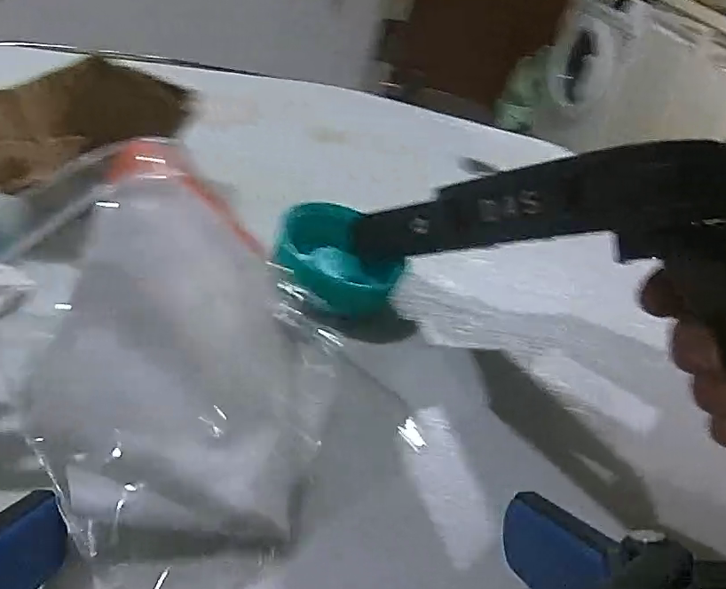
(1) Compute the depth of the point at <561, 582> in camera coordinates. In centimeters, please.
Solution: 11.4 centimeters
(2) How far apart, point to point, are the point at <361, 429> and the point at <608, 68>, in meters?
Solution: 2.489 meters
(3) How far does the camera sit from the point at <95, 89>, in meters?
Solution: 0.244 meters
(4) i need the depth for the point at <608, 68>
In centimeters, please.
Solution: 231.0 centimeters
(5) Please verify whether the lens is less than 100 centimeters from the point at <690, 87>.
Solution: no
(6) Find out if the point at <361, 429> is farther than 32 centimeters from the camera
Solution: no
